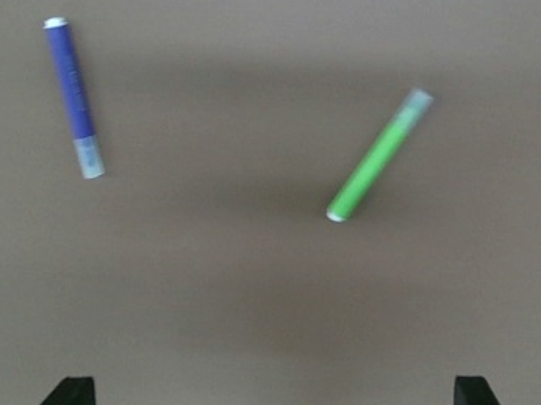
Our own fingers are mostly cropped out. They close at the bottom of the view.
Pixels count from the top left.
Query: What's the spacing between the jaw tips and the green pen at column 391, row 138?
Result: about 35.1 centimeters
